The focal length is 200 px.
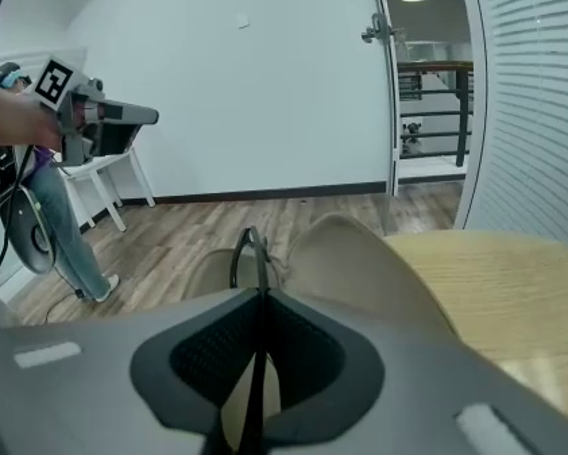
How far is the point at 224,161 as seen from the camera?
1654 millimetres

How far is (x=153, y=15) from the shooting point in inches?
34.86

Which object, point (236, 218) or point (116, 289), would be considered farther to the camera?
point (236, 218)

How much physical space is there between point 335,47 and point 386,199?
1139 millimetres

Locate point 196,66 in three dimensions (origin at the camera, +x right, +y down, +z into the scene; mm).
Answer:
(-664, -1213, 1163)

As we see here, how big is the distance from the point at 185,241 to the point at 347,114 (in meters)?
1.533

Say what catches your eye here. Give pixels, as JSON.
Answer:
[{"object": "glasses", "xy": [250, 245]}]

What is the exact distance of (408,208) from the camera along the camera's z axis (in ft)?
4.422

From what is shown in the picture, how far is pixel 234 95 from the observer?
1280 mm

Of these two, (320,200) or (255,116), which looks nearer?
(255,116)

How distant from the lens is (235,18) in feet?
3.001

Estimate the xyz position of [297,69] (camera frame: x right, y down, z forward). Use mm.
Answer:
(111, -1046, 1110)

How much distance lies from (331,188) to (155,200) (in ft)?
6.353

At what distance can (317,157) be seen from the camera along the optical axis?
58.98 inches

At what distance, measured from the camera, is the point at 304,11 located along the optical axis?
33.49 inches

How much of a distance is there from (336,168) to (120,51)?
7.407ft

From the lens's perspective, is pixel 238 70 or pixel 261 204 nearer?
pixel 238 70

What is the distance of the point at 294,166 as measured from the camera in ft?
5.179
